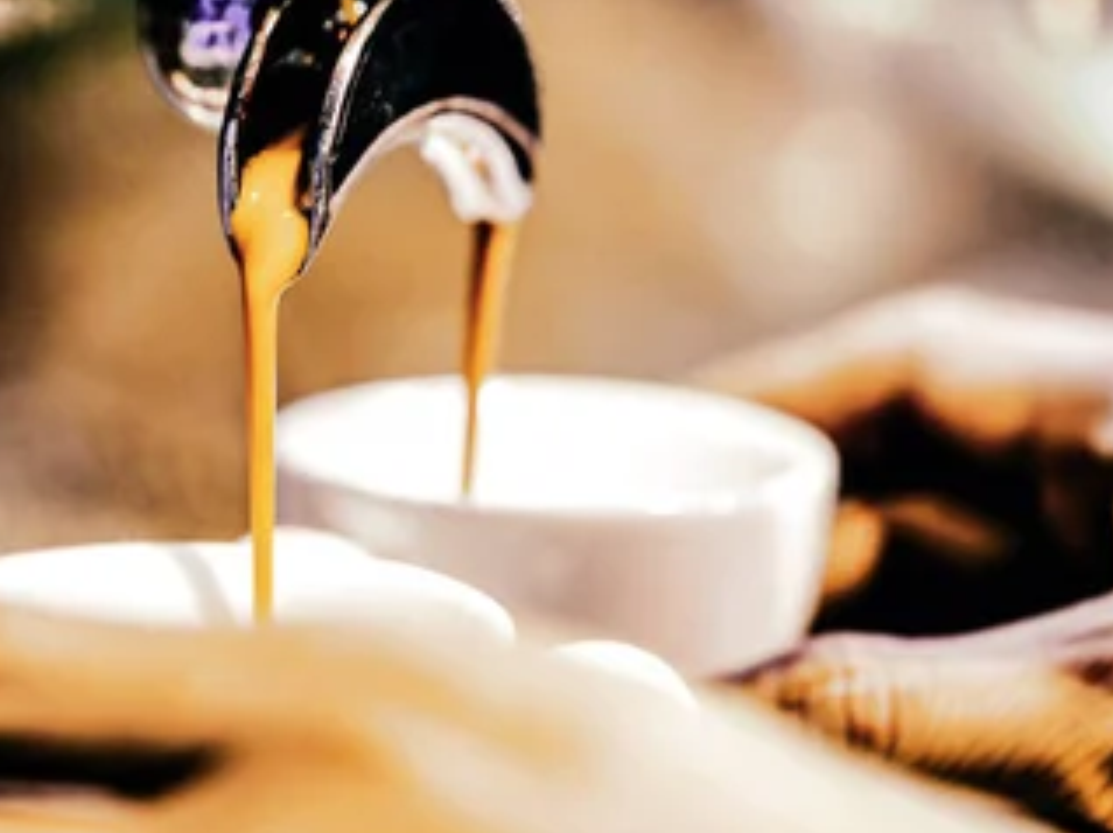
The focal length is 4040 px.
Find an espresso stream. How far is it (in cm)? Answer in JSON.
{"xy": [264, 295], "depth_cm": 39.8}
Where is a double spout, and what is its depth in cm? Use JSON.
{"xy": [334, 50], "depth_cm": 40.1}
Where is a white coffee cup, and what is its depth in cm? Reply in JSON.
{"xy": [225, 589], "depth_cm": 39.6}
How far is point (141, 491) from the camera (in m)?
0.542
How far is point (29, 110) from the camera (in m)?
0.520
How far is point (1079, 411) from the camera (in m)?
0.540
